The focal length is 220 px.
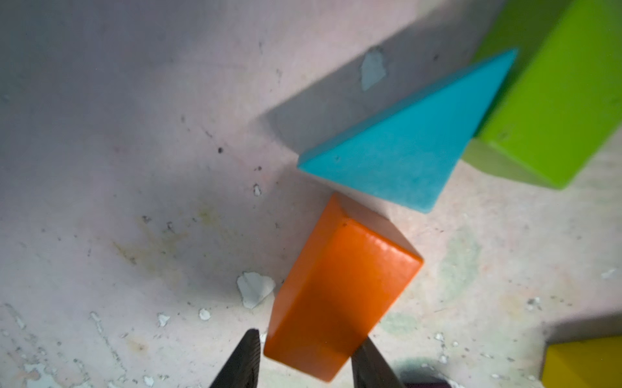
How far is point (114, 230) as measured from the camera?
0.10 meters

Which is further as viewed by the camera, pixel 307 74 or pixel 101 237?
pixel 101 237

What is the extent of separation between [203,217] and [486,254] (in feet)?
0.40

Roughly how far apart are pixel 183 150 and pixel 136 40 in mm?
35

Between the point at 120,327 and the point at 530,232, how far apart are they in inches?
7.79

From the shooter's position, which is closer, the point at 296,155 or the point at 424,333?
the point at 296,155

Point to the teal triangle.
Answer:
[404,145]

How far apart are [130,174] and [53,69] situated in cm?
3.9

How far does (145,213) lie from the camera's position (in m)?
0.09

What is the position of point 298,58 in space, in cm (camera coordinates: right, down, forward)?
(-0.3, -4.5, 7.3)

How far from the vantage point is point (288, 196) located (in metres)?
0.09

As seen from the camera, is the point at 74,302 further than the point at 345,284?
Yes

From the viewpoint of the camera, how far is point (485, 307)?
10.2 centimetres

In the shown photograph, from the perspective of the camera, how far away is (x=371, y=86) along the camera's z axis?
7.4 centimetres

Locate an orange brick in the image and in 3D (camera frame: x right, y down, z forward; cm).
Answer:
(339, 289), at (1.0, 2.6, 6.8)

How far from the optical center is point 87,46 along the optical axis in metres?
0.07

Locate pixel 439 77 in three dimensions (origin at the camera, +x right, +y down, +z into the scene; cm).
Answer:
(4.5, -3.9, 7.3)

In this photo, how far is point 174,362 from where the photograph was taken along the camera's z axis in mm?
120

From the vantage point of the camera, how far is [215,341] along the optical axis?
0.11m
